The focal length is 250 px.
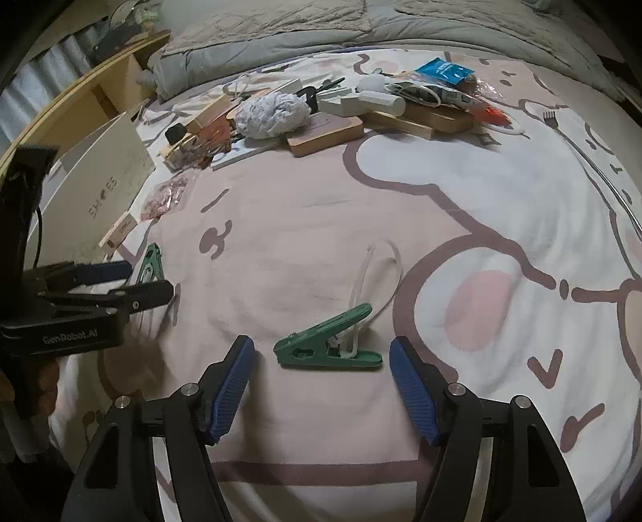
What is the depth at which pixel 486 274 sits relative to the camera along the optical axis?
0.391 ft

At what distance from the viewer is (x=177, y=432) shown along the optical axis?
0.052 meters

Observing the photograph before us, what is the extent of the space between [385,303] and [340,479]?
9.2 cm

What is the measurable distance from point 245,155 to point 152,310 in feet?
0.582

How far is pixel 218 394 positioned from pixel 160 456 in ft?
0.336

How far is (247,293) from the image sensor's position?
14.4cm

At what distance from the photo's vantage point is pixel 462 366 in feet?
0.334

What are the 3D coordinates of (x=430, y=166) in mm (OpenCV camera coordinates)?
(86, -88, 171)

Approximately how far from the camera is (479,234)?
0.132m

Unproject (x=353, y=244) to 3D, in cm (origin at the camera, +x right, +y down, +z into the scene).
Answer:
(1.8, -1.9, 14.7)

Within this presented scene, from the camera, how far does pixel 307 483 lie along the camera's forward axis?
0.085 m

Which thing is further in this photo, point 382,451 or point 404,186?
point 404,186

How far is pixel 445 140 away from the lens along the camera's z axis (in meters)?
0.185

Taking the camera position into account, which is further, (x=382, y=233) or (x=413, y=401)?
(x=382, y=233)

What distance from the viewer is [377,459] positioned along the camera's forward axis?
0.089 metres

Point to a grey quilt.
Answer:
(321, 24)

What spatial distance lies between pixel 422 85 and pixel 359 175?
0.361ft

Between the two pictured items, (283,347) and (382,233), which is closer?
(283,347)
